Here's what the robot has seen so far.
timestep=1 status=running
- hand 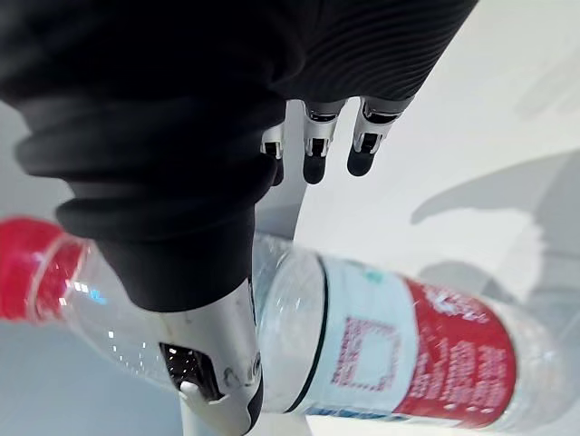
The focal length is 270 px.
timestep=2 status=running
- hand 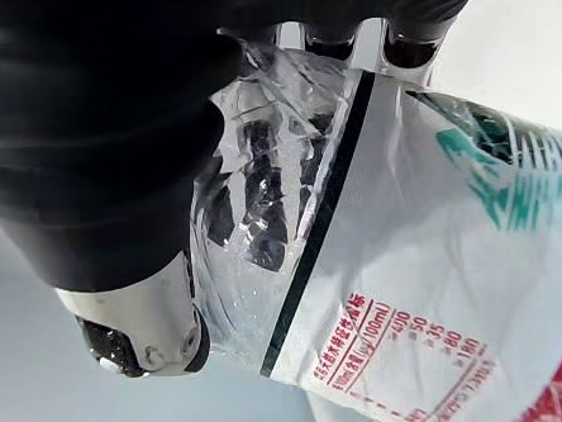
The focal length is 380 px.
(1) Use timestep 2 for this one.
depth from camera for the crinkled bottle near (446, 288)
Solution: 3.0 inches.
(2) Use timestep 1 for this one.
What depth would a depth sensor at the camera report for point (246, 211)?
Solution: 2.2 inches.
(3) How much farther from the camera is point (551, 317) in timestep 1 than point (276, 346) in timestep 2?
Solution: 1.5 inches.
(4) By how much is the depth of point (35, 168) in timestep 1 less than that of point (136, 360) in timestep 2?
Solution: 1.0 inches.
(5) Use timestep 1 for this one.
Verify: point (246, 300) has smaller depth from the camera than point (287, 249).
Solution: Yep.
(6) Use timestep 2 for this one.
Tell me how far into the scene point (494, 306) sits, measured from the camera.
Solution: 3.0 inches.
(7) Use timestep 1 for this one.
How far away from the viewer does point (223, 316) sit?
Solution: 2.4 inches.
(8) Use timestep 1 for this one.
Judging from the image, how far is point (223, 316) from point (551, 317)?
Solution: 6.0 inches.
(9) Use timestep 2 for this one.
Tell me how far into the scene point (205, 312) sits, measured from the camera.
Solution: 3.6 inches.
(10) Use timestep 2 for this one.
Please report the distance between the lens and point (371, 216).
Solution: 3.1 inches.
